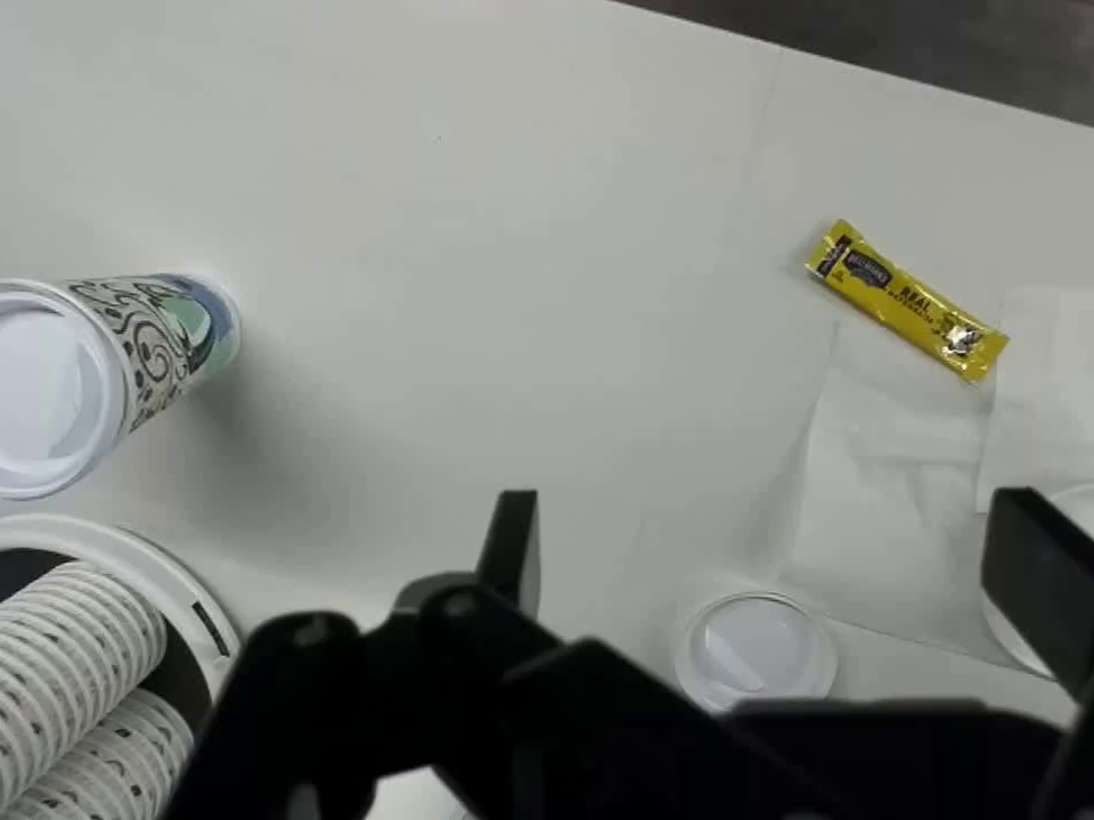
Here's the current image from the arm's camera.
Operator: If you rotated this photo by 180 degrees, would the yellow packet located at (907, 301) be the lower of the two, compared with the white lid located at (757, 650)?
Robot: yes
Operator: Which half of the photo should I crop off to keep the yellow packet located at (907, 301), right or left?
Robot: left
